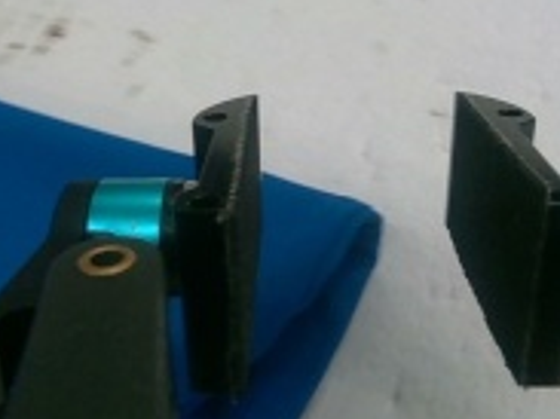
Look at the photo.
How far does the spot at pixel [286, 145] lie from the point of view of this shot?
A) 168 millimeters B) 114 millimeters C) 77 millimeters
=> A
please estimate depth for the spot at pixel [512, 270]
A) 157 millimeters B) 503 millimeters C) 281 millimeters D) 88 millimeters
=> D
Straight-line distance, the spot at pixel [286, 145] to the spot at pixel [491, 129]?
A) 56 millimeters B) 79 millimeters
=> B
